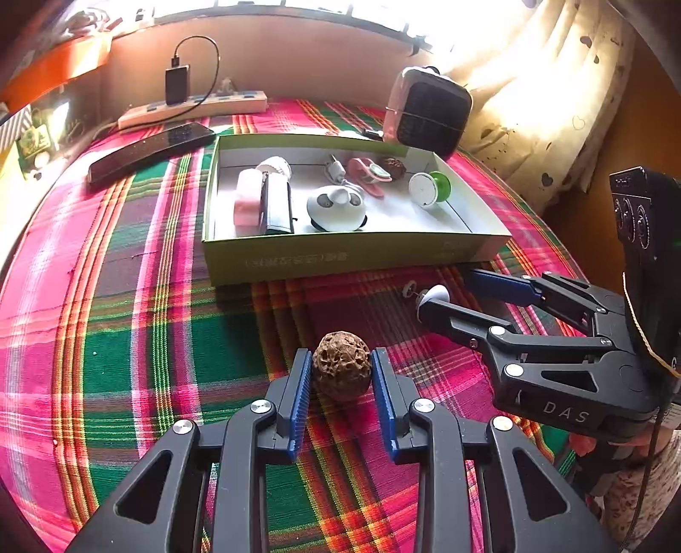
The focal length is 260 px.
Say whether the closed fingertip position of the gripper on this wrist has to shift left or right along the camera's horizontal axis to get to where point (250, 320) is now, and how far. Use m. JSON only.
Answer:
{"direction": "left", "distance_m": 0.049}

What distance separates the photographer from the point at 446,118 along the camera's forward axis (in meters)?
0.28

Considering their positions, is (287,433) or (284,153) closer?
(287,433)

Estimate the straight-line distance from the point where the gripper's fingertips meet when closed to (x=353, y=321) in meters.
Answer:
0.03

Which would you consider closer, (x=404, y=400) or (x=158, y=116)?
(x=404, y=400)

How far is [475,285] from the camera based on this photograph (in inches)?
6.78

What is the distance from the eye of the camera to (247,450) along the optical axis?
0.190 feet

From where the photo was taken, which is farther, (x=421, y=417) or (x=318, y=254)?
(x=318, y=254)

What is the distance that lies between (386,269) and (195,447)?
15.6 centimetres

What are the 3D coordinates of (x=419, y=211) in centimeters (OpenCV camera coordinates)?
(7.7, -7.6, 24.0)

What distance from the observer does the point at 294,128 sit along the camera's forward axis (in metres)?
0.31

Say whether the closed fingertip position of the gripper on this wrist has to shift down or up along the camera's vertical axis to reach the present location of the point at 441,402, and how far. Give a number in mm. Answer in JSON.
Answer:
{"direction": "down", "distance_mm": 29}

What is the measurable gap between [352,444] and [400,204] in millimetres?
207

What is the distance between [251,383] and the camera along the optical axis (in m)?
0.12

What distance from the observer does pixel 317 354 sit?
11.4cm

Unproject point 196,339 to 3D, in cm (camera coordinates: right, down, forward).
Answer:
(-7.5, 2.6, 12.1)

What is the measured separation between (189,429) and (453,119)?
16.05 inches

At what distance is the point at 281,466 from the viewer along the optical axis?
0.312 feet

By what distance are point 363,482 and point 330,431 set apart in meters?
0.03

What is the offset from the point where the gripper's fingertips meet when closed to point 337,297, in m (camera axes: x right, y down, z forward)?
(-0.001, -0.030, 0.027)

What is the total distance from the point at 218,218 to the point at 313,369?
13.0 centimetres

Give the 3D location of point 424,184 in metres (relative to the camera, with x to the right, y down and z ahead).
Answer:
(0.081, -0.100, 0.229)

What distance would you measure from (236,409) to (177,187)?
0.19 meters

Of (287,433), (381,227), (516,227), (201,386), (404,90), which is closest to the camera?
(287,433)

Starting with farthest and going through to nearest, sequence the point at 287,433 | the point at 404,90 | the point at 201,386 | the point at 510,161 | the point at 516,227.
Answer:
1. the point at 510,161
2. the point at 516,227
3. the point at 404,90
4. the point at 201,386
5. the point at 287,433

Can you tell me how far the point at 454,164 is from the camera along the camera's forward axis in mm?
381

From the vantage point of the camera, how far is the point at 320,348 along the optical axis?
11.5 centimetres
